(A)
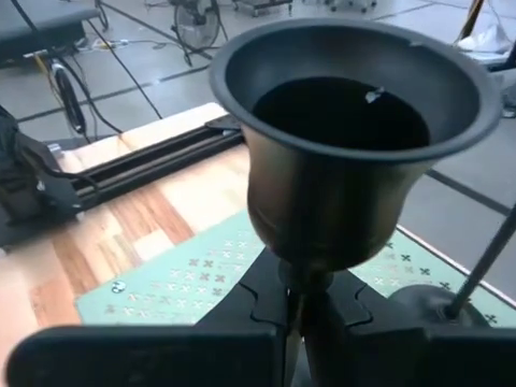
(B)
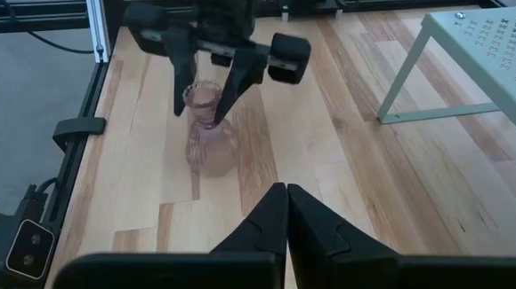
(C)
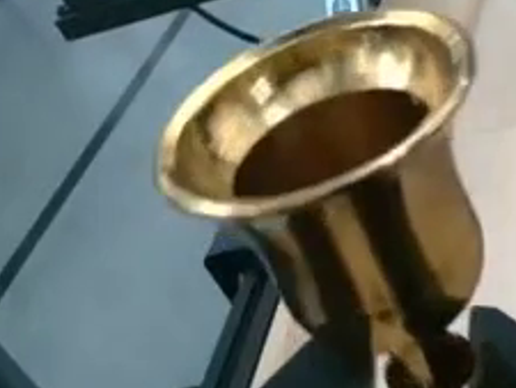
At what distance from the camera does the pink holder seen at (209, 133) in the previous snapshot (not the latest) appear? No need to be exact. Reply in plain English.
It's roughly 32 centimetres from the lens.
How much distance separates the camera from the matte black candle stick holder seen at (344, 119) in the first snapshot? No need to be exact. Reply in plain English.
About 8 centimetres.
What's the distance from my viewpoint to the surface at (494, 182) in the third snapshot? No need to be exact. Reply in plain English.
Somewhere near 29 centimetres.
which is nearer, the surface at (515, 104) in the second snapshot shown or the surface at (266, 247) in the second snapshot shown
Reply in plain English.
Should be the surface at (266, 247) in the second snapshot shown.
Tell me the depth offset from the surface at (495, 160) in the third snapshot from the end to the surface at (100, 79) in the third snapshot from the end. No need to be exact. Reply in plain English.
About 100 centimetres further away.
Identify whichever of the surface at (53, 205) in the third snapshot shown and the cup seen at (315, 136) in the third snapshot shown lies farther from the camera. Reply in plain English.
the surface at (53, 205) in the third snapshot shown
